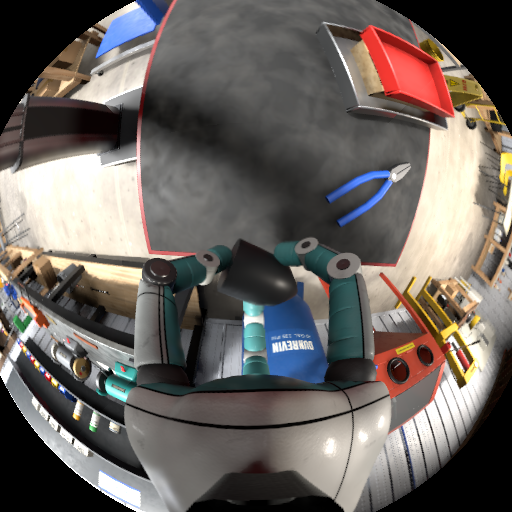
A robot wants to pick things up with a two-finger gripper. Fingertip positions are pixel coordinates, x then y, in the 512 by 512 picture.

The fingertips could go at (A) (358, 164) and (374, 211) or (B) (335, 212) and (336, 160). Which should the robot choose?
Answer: A

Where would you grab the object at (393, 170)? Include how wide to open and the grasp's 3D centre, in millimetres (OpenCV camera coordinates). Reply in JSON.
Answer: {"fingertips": [[363, 162], [376, 209]], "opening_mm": 80, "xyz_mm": [173, -103, 200]}

